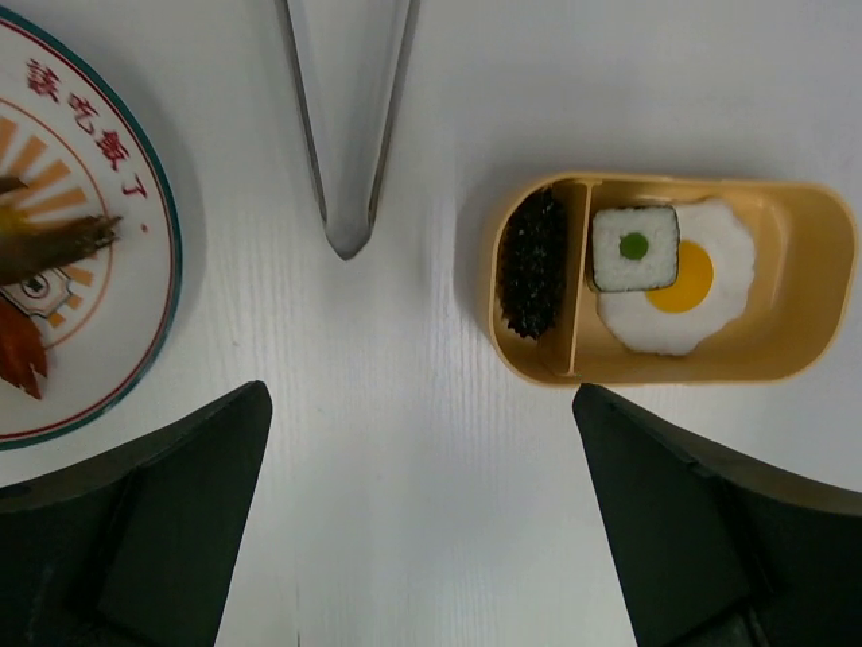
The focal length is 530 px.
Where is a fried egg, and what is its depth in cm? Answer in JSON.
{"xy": [668, 320], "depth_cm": 28.9}
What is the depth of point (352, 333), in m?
0.280
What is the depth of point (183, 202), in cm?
25.3
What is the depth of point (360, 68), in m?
0.248
